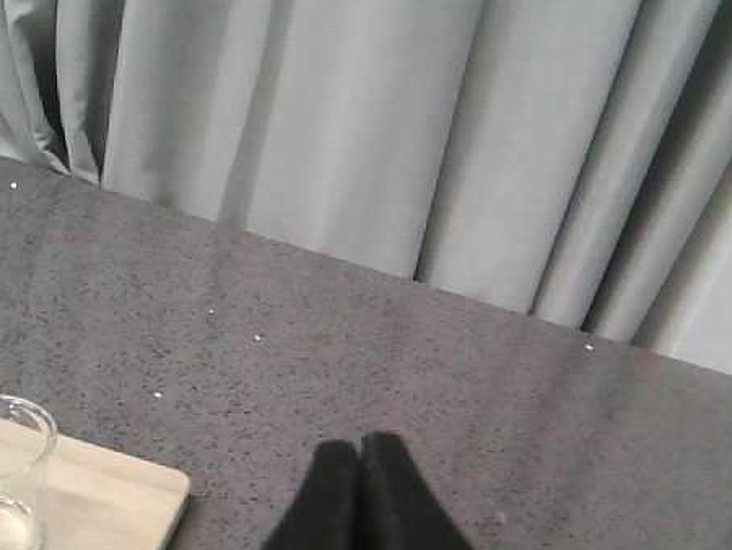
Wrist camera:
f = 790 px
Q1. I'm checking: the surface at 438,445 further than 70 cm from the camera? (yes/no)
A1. no

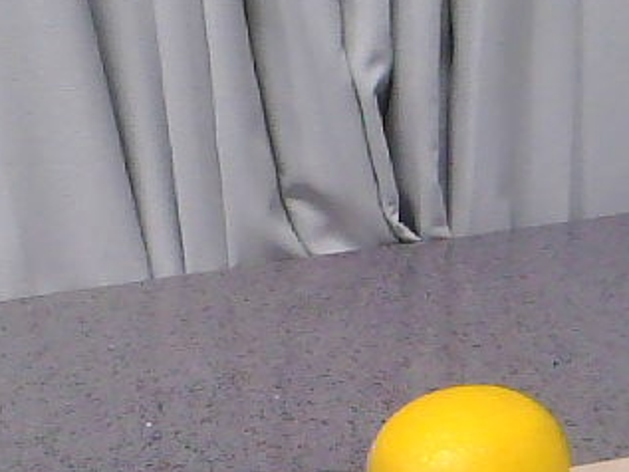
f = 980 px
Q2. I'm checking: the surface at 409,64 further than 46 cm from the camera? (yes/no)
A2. yes

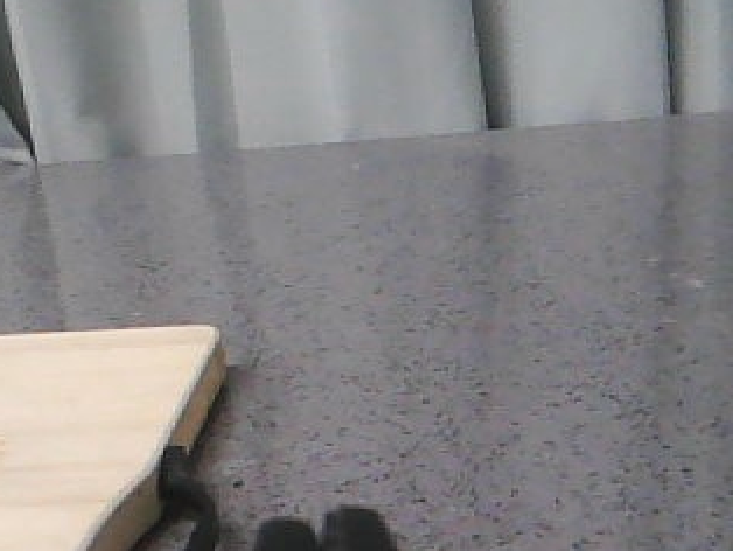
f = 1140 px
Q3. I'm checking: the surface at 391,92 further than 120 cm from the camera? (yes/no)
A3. no

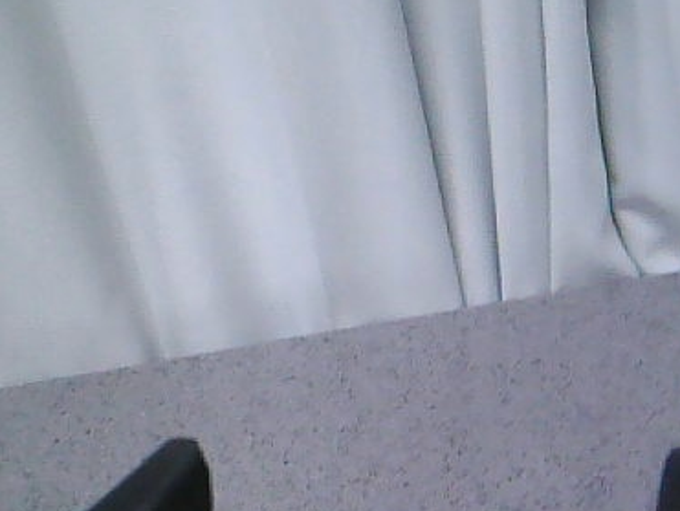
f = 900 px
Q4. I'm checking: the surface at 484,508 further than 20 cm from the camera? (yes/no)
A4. yes

